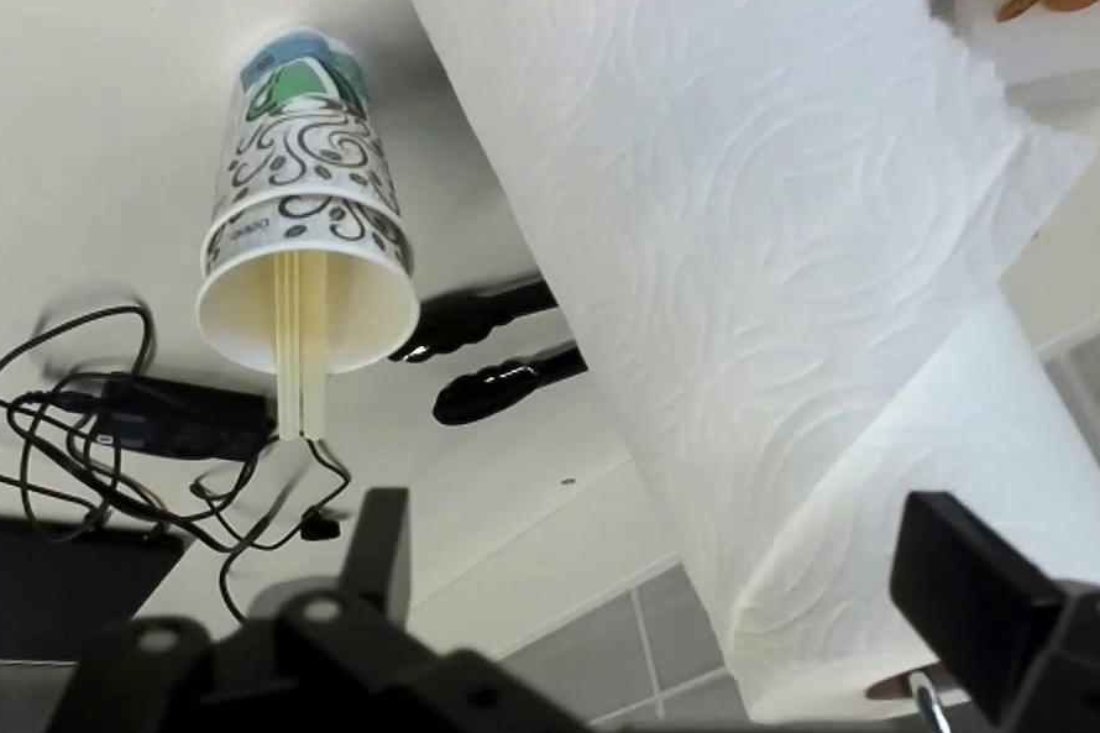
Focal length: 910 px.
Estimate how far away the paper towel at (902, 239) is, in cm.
22.0
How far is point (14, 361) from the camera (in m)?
0.59
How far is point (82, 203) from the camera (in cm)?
48.2
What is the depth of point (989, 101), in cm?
20.4
